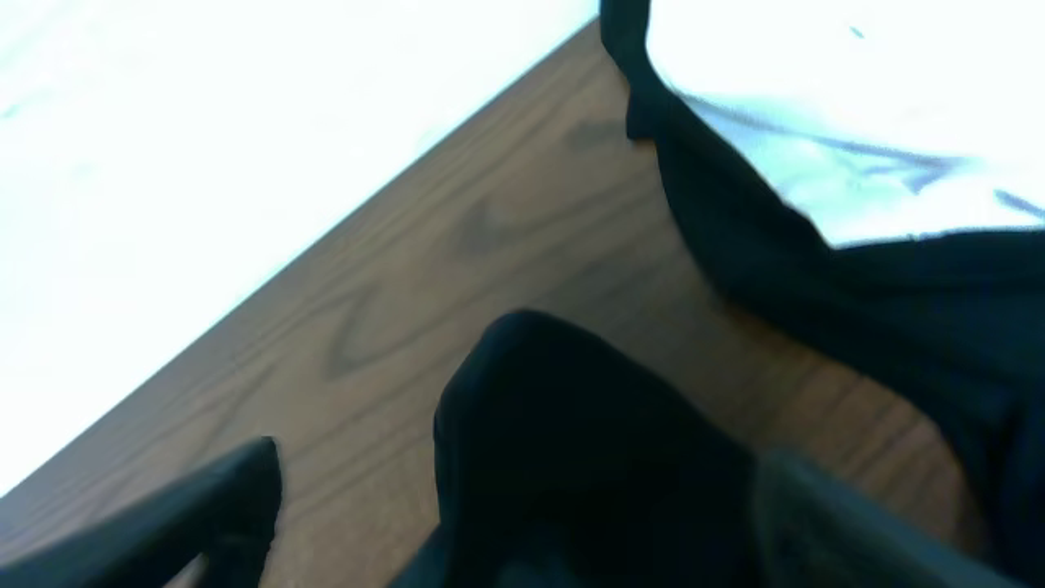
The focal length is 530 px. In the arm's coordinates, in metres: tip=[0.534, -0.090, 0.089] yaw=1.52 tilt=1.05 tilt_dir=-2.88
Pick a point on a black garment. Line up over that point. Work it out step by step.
Black garment: at (920, 309)
Going straight down, the gripper lands at: (663, 539)
Error right in the picture ≈ 0.084 m
Error up in the picture ≈ 0.050 m
Picture right, in the arm's axes = (cos(yaw), sin(yaw)) = (cos(1.52), sin(1.52)) = (0.051, 0.999)
Picture up, in the arm's axes = (-sin(yaw), cos(yaw)) = (-0.999, 0.051)
Move = error right × picture right + error up × picture up = 0.084 × (0.051, 0.999) + 0.050 × (-0.999, 0.051) = (-0.046, 0.086) m
Target = tip + move = (0.534, -0.090) + (-0.046, 0.086) = (0.488, -0.004) m
Length of the move = √((-0.046)² + 0.086²) = 0.098 m
Lined up already (within 0.02 m)? 0.098 ≥ 0.02, so no
